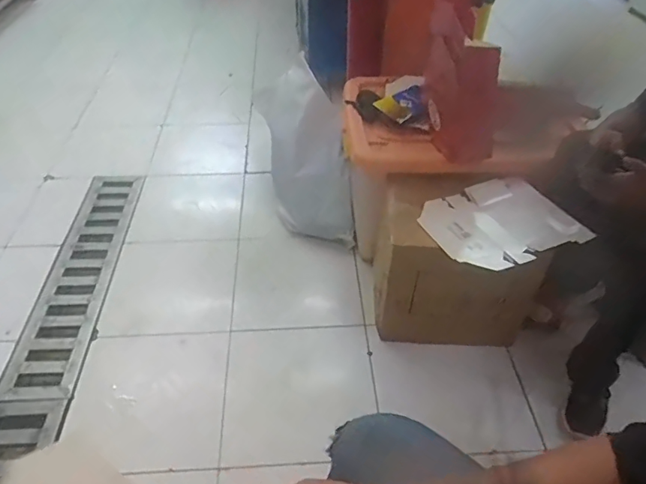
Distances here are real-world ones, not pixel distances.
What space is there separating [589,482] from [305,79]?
1.581 metres

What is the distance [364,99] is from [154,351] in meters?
0.966

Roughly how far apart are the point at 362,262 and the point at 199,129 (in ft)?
3.209

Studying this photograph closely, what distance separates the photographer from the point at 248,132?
2.234 m

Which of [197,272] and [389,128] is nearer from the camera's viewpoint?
[389,128]

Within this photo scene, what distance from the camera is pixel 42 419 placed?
1292 mm

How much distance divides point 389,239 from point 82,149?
5.127ft

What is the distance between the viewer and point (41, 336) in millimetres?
1498

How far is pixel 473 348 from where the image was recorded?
4.811 ft

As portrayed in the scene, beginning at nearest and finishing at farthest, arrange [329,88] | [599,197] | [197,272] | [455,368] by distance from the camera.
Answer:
[599,197], [455,368], [197,272], [329,88]

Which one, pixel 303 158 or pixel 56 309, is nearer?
pixel 56 309

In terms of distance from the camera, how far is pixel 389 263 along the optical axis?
1291 mm

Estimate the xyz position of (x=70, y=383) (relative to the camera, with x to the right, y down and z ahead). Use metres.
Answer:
(-0.683, 0.384, 1.357)

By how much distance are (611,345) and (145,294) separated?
1.511m

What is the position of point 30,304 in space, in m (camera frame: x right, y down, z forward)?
(-0.910, 0.195, 1.561)

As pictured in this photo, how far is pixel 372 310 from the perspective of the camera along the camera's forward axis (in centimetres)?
146.9

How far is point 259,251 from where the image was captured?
71.30 inches

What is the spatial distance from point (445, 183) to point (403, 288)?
30.8cm

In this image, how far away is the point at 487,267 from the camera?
1.160 metres

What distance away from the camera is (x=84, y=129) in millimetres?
2168

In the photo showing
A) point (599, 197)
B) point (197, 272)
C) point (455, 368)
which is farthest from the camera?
point (197, 272)

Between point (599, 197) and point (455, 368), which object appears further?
point (455, 368)

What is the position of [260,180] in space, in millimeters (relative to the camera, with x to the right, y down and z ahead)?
(-249, -245, 2011)
